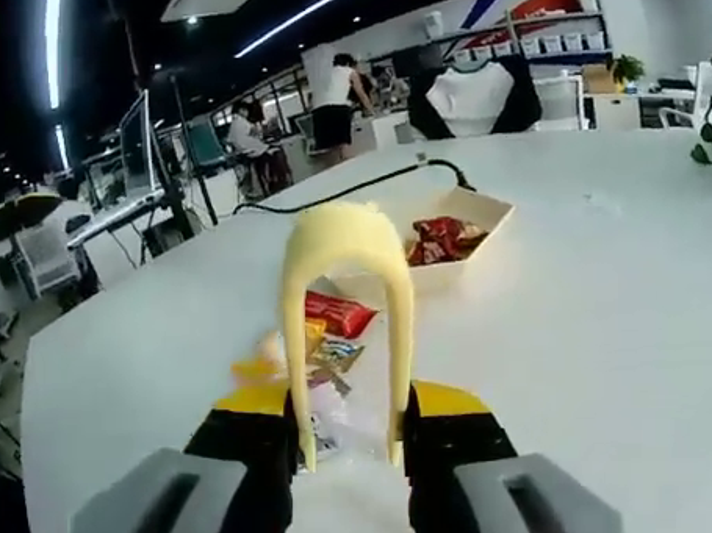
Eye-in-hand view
<question>Point 612,127 vs the tray at 457,241, which is nearer the lens?
[a] point 612,127 [b] the tray at 457,241</question>
<answer>[b] the tray at 457,241</answer>
<question>As seen in the photo, which lies farther from the camera: point 440,404 or point 565,13?
[a] point 440,404 [b] point 565,13</question>
<answer>[b] point 565,13</answer>
<question>As seen in the photo, which lies farther from the camera: point 196,363 or point 359,41?
[a] point 359,41 [b] point 196,363</question>
<answer>[a] point 359,41</answer>
<question>From the camera, how far is point 550,188?
[a] 39 cm [b] 82 cm [c] 175 cm [d] 18 cm</question>
<answer>[a] 39 cm</answer>
<question>Determine whether point 107,430 is located at a distance greater than 40 cm from the camera.
[a] No [b] Yes</question>
<answer>[a] No</answer>
<question>In the actual world, point 565,13 is how far from the tray at 457,241?
[a] 492 cm [b] 2169 cm [c] 234 cm [d] 1033 cm</question>
<answer>[a] 492 cm</answer>
